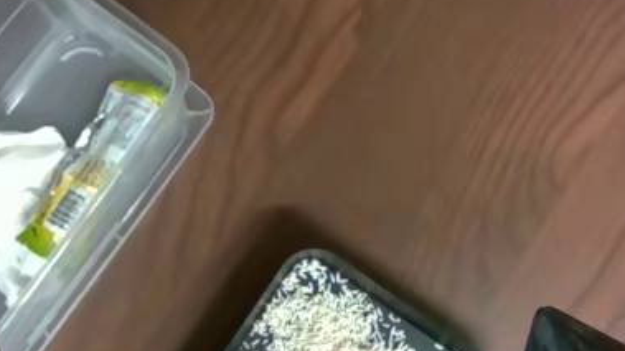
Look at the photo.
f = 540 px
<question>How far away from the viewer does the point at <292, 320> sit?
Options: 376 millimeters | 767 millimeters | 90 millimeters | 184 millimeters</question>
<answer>376 millimeters</answer>
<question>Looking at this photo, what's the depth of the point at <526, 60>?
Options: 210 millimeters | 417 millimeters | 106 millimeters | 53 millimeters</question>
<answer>417 millimeters</answer>
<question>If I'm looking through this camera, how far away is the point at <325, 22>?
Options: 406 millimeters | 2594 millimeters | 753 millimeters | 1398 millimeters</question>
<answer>406 millimeters</answer>
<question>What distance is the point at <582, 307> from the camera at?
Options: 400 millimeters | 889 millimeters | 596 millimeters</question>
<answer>400 millimeters</answer>
